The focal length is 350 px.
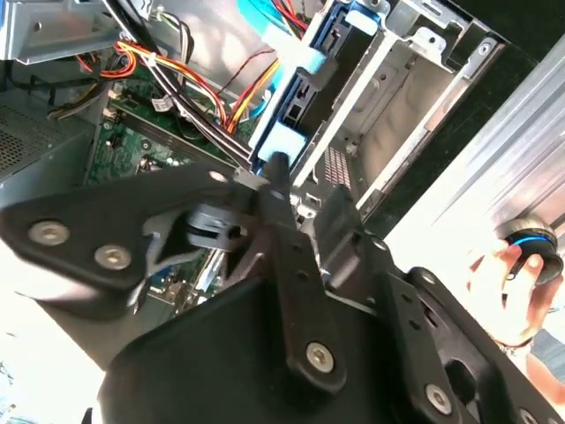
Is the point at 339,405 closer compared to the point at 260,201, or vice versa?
the point at 339,405

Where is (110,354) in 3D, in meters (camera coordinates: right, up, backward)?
(-0.031, -0.026, -0.063)

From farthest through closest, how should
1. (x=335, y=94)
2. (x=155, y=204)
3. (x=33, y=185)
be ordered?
(x=33, y=185) > (x=335, y=94) > (x=155, y=204)

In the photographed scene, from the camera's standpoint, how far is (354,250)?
0.125 metres

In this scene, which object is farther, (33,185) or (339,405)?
(33,185)

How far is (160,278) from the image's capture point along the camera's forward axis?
45.1 cm

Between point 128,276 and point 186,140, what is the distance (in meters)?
0.283

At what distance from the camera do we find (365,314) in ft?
0.298

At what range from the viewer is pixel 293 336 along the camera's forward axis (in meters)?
0.066

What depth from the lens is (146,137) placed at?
365 millimetres

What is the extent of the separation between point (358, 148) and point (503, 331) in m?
0.289

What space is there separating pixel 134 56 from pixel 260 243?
10.53 inches

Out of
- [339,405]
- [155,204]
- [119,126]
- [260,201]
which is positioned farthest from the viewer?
[119,126]

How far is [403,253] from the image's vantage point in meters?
0.444

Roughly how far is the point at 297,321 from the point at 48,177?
35.4 cm

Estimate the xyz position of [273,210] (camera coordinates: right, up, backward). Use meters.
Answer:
(-0.003, 0.000, -0.110)

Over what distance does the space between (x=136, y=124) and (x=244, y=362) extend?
0.344m

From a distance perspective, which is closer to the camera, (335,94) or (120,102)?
(335,94)

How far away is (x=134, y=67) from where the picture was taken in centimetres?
30.5

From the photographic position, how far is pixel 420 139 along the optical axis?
0.642ft

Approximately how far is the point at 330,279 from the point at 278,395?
67 mm

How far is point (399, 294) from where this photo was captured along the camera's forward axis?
0.302 ft

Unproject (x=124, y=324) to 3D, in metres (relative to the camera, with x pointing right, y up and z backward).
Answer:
(-0.031, -0.023, -0.069)
